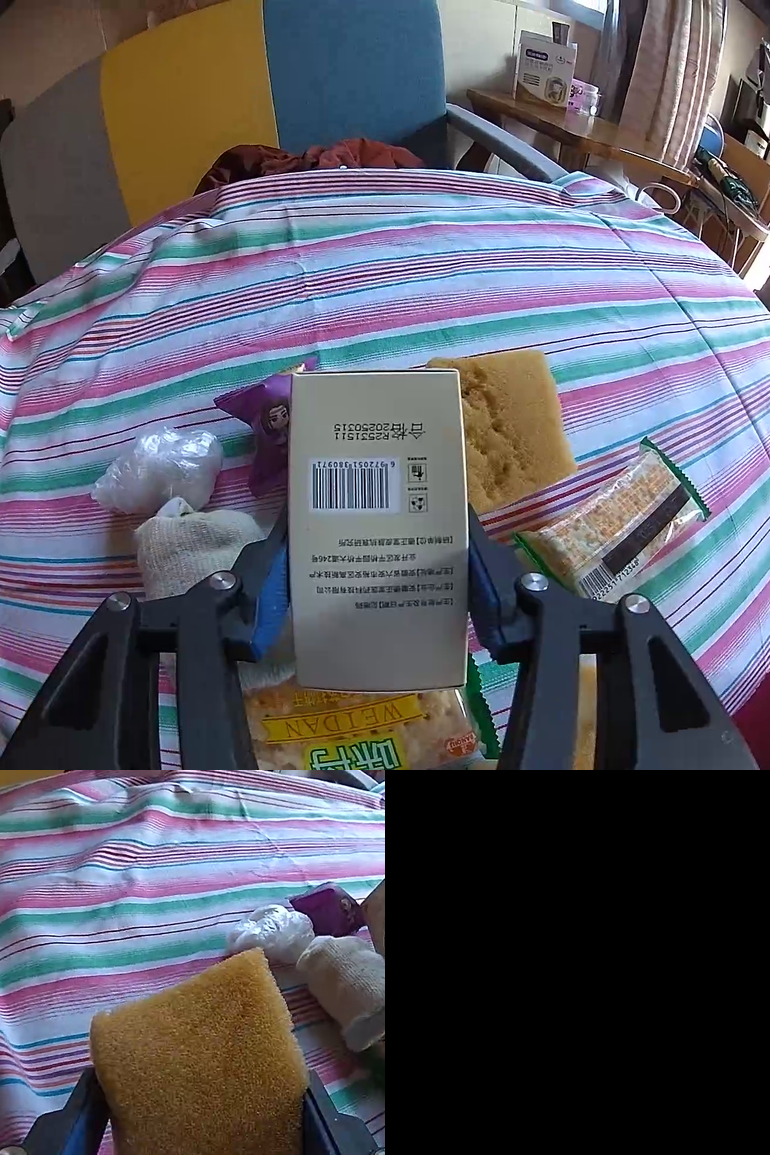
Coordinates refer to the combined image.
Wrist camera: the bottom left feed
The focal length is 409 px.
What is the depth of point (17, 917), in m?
0.259
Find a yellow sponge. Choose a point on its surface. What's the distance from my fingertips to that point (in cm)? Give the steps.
Where the fingertips would meet: at (196, 1075), depth ~ 13.1 cm
Yellow sponge: at (201, 1089), depth ~ 10.3 cm
Forward = object depth - fingertip depth = 10.3 - 13.1 = -2.8 cm
Right of the fingertips ~ 0.1 cm
Down from the fingertips ~ -0.4 cm
Total distance = sqrt(forward**2 + right**2 + down**2) = sqrt((-2.8)**2 + 0.1**2 + (-0.4)**2) = 2.8 cm
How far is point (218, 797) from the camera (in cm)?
41.3
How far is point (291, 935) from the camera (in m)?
0.261
